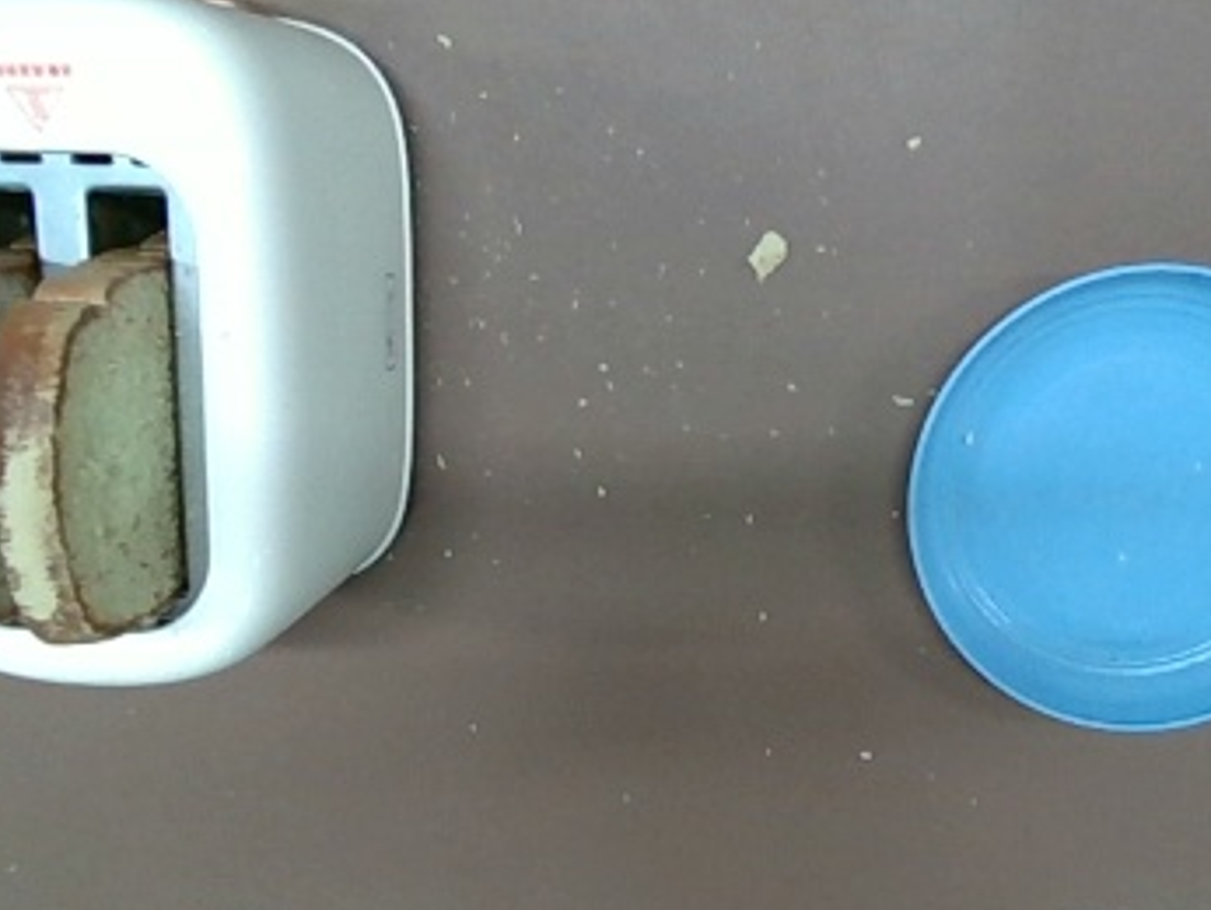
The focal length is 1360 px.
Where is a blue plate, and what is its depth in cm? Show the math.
Location: (1146, 474)
Opposite edges: (1148, 267), (1148, 729)
Size in pixels = 729 − 267 = 462 px
Physical size ≈ 19.7 cm
Depth = focal length × physical size / size in pixels = 1360 × 19.7 / 462 = 58.0 cm
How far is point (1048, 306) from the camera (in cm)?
55.7
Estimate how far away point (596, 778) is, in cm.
61.0
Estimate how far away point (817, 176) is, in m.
0.558
